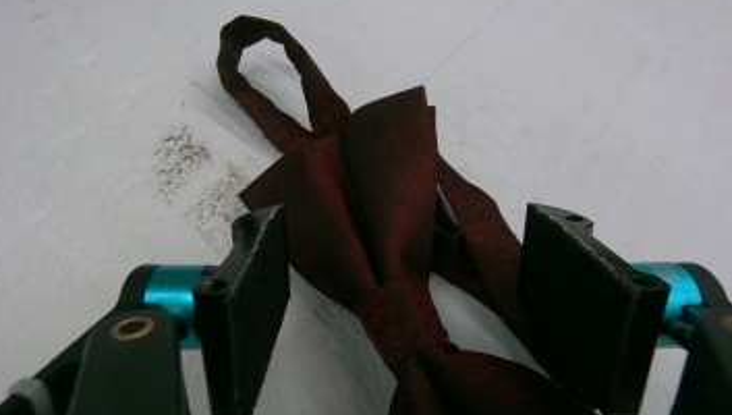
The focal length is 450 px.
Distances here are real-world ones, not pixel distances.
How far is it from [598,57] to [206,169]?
160 millimetres

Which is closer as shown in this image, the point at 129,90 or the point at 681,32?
the point at 129,90

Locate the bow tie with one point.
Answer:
[386, 212]

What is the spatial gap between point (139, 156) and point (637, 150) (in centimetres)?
16.7

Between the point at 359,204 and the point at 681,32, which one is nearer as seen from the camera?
the point at 359,204

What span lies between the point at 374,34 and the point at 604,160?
10.2 cm

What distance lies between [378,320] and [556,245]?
42 millimetres

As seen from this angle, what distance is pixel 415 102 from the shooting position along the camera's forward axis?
0.10m

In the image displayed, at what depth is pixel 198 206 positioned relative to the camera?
13.4cm

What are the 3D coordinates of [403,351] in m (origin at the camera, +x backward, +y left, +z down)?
(-0.085, -0.007, 0.027)

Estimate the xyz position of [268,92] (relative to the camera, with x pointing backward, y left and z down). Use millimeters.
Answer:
(-166, 36, -42)

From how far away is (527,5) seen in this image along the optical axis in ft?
0.68

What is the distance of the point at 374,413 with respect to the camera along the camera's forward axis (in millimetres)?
102

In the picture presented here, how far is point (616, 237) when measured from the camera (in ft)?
0.44

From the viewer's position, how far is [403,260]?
105mm

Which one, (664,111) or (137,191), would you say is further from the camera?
(664,111)

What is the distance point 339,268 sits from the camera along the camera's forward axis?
11.0 cm

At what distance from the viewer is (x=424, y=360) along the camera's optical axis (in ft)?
0.27
